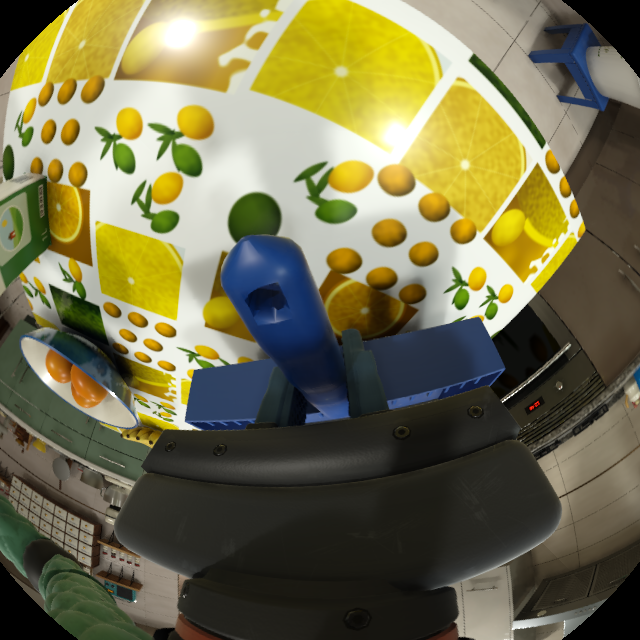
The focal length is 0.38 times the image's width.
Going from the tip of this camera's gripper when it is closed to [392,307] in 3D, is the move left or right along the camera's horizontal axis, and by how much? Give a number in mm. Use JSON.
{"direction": "right", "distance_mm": 71}

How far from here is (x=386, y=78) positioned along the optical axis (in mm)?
101

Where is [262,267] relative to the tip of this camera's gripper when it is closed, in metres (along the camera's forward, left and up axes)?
(-0.105, 0.015, 0.028)

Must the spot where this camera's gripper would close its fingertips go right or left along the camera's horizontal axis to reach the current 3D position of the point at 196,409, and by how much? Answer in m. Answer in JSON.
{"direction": "left", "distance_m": 0.101}

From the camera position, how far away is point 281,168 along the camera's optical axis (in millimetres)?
148

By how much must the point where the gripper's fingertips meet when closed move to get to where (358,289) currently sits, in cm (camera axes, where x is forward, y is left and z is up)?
(7.4, -3.3, 4.6)

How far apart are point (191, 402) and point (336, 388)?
0.135 metres

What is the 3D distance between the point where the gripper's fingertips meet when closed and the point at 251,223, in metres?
0.113

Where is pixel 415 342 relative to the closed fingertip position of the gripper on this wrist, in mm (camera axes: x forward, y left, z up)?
(10, -64, 1)

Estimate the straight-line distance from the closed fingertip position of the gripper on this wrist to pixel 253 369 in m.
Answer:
0.063

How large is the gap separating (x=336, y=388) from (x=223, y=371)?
0.387ft

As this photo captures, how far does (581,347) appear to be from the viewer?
1.780 ft

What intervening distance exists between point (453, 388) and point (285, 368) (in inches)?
8.97

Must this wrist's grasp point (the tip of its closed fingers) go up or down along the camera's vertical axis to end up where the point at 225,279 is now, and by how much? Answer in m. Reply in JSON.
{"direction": "up", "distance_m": 0.026}

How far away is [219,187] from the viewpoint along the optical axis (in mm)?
152

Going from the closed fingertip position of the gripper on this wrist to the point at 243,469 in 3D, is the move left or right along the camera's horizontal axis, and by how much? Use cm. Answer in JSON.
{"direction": "left", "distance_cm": 2.3}

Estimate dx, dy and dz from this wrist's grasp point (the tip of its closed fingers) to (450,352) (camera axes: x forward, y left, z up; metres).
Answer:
(-0.001, -0.087, -0.005)

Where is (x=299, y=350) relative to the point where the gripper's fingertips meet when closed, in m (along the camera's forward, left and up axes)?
(-0.086, 0.009, 0.009)

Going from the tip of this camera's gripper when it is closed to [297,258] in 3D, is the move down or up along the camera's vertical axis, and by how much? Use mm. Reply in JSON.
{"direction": "up", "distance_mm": 30}

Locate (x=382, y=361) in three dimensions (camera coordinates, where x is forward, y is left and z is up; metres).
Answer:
(0.159, -0.042, -0.028)
